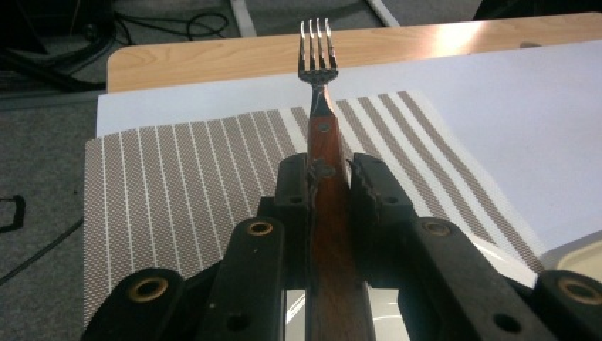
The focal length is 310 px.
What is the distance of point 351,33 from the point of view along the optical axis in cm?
39.4

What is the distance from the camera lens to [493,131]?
294 mm

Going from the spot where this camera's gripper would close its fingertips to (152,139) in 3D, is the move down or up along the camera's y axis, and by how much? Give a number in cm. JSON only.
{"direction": "up", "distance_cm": 3.1}

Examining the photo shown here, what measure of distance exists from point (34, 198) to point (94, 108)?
349mm

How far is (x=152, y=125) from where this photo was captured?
0.799 ft

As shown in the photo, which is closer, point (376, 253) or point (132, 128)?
point (376, 253)

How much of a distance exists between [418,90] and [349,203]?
0.260 meters

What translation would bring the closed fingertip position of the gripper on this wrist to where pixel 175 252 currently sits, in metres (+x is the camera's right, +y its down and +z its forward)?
(-0.088, 0.043, 0.078)

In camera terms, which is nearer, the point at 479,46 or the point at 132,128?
the point at 132,128

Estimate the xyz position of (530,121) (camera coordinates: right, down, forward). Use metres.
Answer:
(0.233, -0.050, 0.311)

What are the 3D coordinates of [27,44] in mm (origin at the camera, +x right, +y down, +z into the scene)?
(-838, -387, 940)

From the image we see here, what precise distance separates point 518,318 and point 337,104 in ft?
0.828

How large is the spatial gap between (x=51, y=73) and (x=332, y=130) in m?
1.206

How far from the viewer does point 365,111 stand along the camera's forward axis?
286mm

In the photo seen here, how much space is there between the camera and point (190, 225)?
0.202 metres

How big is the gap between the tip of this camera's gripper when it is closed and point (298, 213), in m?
0.037

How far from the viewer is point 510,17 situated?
3.953ft

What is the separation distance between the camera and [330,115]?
16.3 cm

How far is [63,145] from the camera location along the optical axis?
0.950 meters

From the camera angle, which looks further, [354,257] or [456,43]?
[456,43]

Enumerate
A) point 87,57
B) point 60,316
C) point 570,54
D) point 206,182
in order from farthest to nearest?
1. point 87,57
2. point 60,316
3. point 570,54
4. point 206,182

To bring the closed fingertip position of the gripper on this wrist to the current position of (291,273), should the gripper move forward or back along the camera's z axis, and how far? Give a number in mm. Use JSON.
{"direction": "back", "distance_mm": 31}

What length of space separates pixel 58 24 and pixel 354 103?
1308mm

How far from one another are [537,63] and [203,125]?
1.322 ft

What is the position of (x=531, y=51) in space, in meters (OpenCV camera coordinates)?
(0.295, -0.153, 0.391)

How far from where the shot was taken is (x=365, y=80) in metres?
0.313

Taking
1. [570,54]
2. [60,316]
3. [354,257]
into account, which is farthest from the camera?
[60,316]
